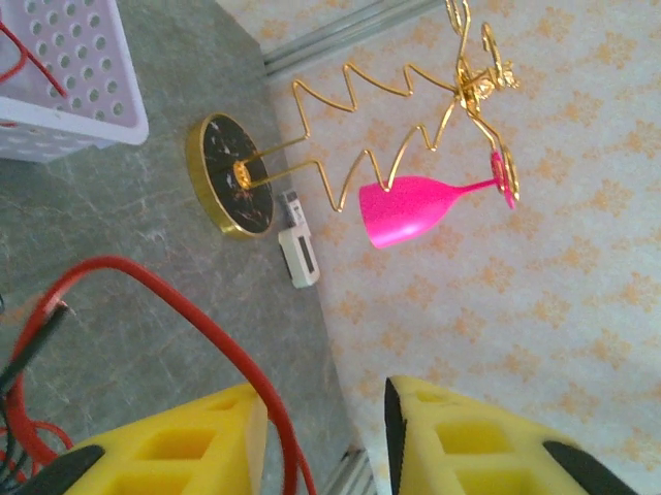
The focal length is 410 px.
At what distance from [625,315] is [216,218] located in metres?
0.588

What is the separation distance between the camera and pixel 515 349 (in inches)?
24.95

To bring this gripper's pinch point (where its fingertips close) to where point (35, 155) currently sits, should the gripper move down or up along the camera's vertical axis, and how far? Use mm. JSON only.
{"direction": "up", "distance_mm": 93}

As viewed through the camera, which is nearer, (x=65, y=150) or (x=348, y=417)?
(x=65, y=150)

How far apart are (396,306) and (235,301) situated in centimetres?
33.4

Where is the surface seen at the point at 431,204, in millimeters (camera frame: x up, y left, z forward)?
(52, -125, 481)

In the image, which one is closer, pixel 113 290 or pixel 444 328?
pixel 113 290

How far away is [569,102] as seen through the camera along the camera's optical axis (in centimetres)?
61.6

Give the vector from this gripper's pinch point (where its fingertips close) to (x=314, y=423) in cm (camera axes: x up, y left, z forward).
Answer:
(-20.2, 1.6, 45.5)

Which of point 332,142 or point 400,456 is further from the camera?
point 332,142

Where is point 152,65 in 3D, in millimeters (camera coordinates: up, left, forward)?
(189, 179, 416)

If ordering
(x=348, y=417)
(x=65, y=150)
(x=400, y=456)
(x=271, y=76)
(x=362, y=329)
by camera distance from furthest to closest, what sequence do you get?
1. (x=271, y=76)
2. (x=362, y=329)
3. (x=348, y=417)
4. (x=65, y=150)
5. (x=400, y=456)

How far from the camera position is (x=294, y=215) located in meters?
0.645

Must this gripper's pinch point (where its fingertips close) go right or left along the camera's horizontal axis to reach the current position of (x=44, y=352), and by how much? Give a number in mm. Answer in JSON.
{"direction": "left", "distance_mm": 172}

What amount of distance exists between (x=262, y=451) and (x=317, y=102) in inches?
29.41

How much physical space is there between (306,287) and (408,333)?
0.196 m

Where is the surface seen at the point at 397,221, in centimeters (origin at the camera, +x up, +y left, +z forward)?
(3.2, -8.5, 48.3)

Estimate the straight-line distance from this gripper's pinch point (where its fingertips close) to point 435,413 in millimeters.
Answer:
29

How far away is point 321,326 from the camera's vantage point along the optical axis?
65.8 centimetres

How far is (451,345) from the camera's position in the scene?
0.665 metres

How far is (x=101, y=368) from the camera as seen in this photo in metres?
0.277

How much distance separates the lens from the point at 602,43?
23.72 inches

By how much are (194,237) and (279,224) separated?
208 millimetres

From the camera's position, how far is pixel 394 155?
707mm

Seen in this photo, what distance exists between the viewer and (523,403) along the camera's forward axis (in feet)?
2.061

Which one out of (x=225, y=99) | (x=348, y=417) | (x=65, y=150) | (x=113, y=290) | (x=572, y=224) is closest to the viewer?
(x=65, y=150)

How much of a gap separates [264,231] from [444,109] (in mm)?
387
